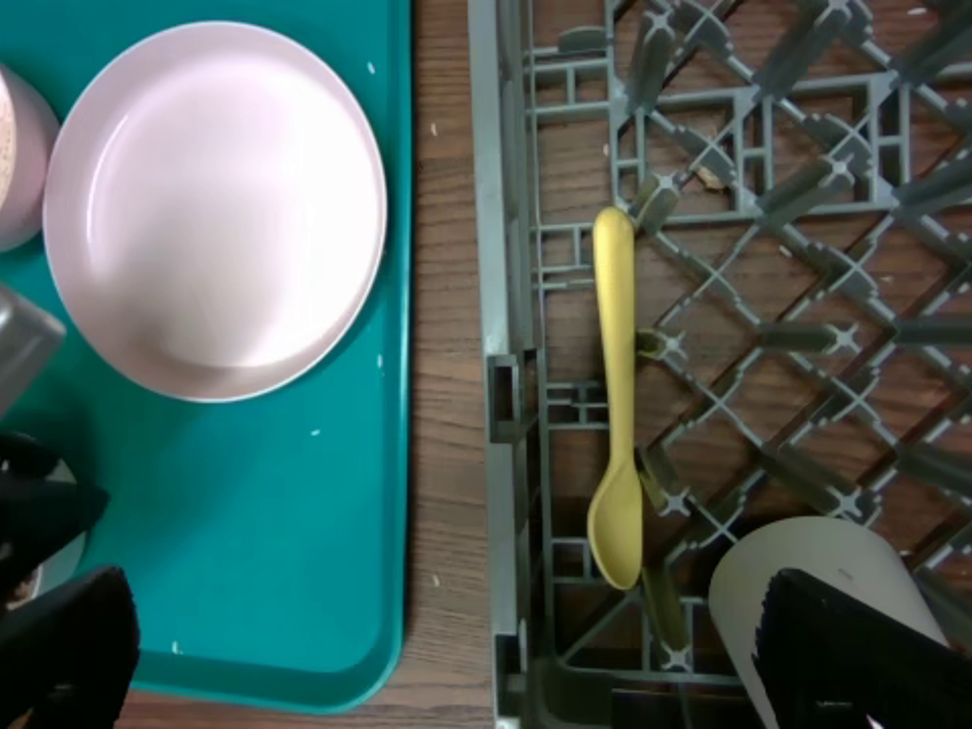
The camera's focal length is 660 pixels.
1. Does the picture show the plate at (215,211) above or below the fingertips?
above
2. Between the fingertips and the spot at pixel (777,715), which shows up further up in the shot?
the fingertips
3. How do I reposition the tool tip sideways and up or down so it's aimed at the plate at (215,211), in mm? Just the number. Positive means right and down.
(-122, 0)
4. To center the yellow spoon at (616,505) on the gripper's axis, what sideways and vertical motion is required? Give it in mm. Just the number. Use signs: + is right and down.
(70, 96)
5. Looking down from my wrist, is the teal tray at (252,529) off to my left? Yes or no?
yes
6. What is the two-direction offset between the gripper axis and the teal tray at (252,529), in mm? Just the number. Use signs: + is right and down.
(-104, 155)
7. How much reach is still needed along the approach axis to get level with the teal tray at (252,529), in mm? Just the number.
208
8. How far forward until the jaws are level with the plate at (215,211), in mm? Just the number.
270
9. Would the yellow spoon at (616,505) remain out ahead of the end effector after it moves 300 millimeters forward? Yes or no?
no
